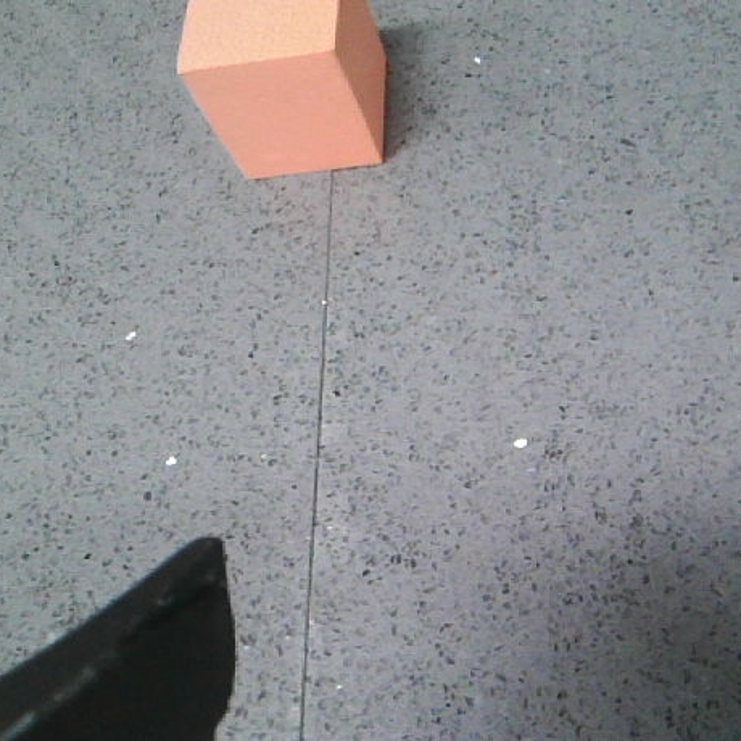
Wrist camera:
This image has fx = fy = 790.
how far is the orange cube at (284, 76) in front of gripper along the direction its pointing Approx. 21.2 centimetres.
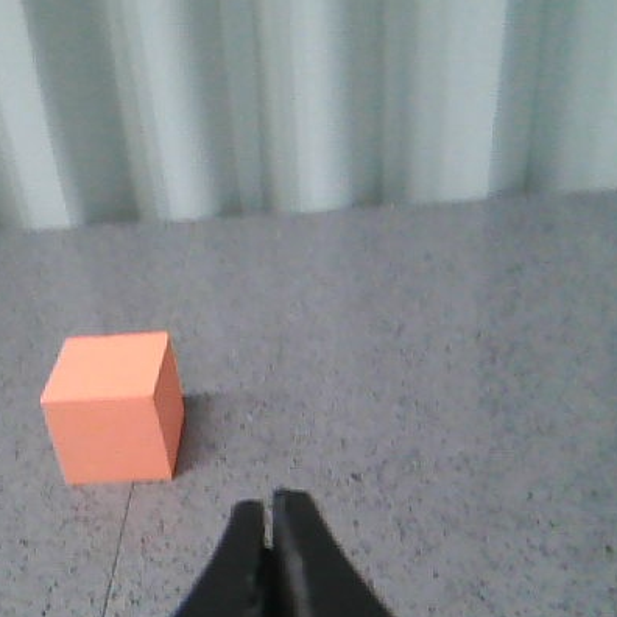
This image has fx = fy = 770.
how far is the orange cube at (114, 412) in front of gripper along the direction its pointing Approx. 26.4 centimetres.
